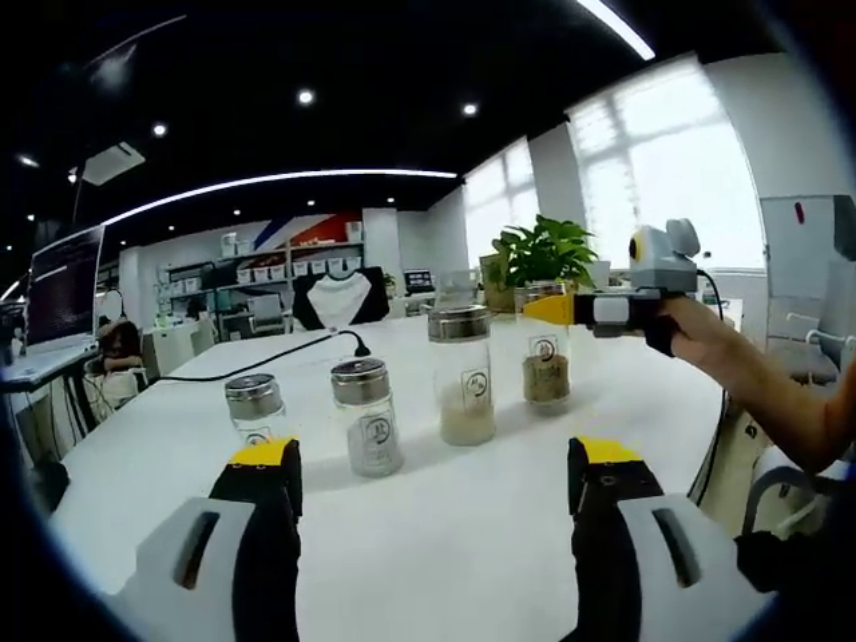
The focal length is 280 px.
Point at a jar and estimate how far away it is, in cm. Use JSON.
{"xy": [459, 331], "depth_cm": 22.8}
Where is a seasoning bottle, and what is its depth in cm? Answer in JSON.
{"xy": [545, 340], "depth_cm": 26.0}
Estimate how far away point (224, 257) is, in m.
3.970
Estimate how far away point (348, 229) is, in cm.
497.8
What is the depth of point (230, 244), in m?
3.996
